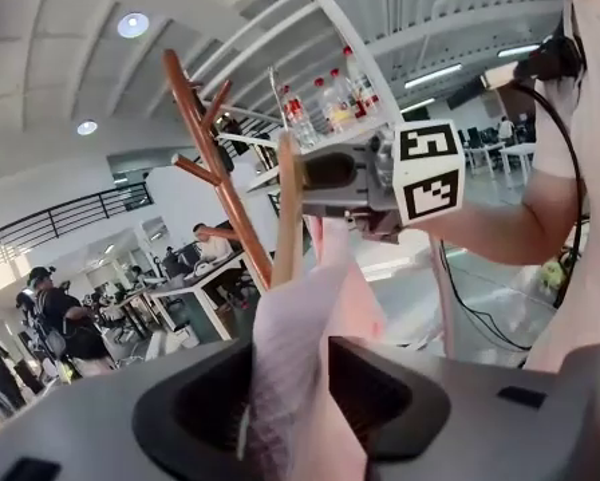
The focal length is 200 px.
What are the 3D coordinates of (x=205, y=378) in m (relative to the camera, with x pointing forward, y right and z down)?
(0.055, -0.031, 0.045)

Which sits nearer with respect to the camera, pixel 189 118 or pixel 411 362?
pixel 411 362

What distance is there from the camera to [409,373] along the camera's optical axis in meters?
0.054

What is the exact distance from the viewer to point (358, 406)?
68mm

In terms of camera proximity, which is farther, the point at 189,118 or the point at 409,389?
the point at 189,118

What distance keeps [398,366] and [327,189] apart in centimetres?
16.4

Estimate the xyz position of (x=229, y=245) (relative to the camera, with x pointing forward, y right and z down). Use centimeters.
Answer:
(239.6, -86.1, 6.4)

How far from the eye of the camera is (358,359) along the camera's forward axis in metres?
0.069

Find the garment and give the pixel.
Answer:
(303,346)

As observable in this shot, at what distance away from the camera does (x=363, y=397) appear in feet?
0.215

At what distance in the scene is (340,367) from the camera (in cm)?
7.9

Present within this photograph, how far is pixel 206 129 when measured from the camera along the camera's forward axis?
1.006 ft

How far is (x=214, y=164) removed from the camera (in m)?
0.310

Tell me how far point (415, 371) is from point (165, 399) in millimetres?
76

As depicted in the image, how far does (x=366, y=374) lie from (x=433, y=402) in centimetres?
2.8

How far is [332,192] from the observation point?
192 millimetres

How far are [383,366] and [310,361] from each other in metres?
0.032
